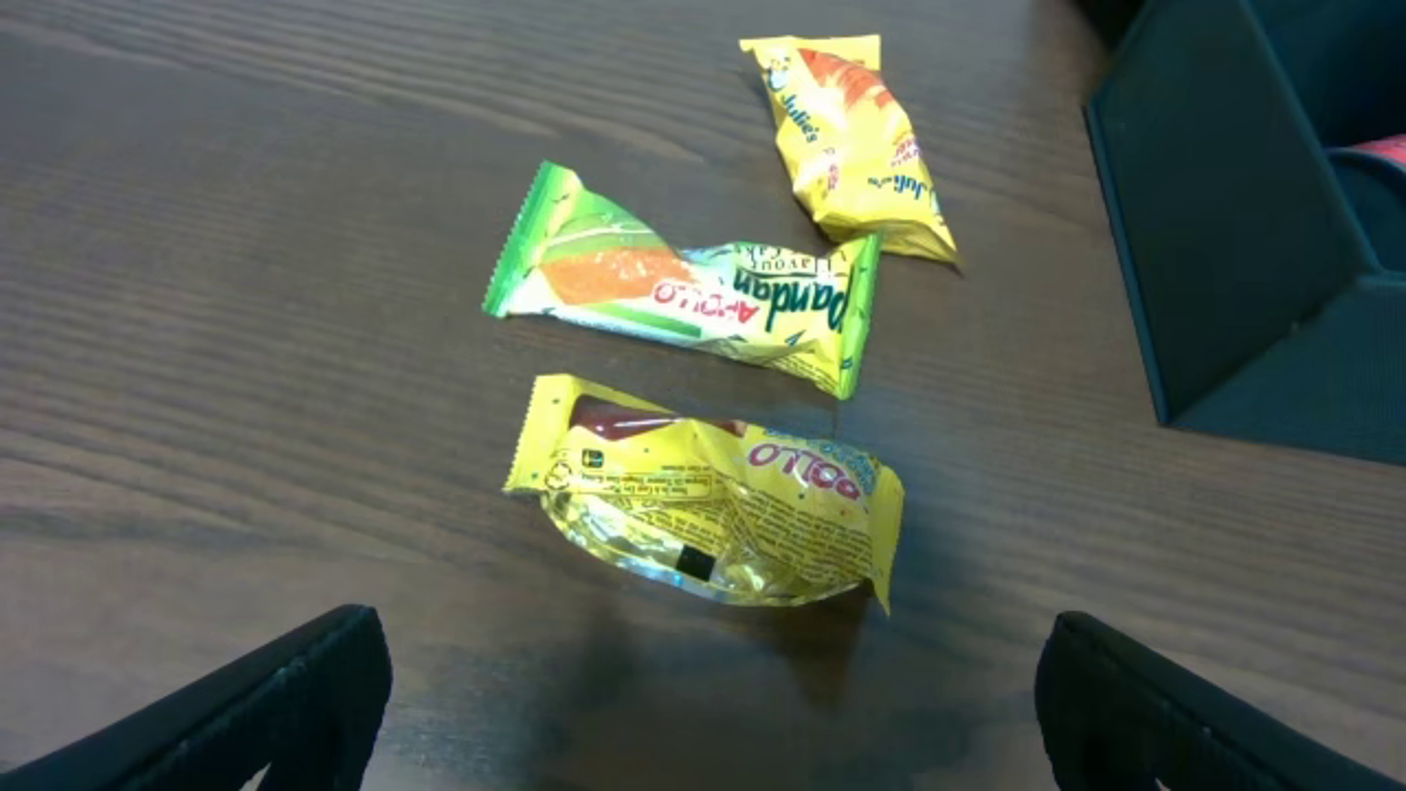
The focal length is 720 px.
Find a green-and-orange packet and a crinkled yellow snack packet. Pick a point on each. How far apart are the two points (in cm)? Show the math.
Green-and-orange packet: pixel (759, 304), depth ≈ 22.3 cm
Crinkled yellow snack packet: pixel (743, 513), depth ≈ 18.4 cm
Difference across the image ≈ 5.9 cm
Depth difference = 22.3 − 18.4 = 3.9 cm
Straight-line distance = √(difference across the image² + depth difference²) = √(5.9² + 3.9²) = 7.1 cm
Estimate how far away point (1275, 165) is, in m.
0.206
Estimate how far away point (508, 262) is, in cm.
23.4
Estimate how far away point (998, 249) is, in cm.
27.9
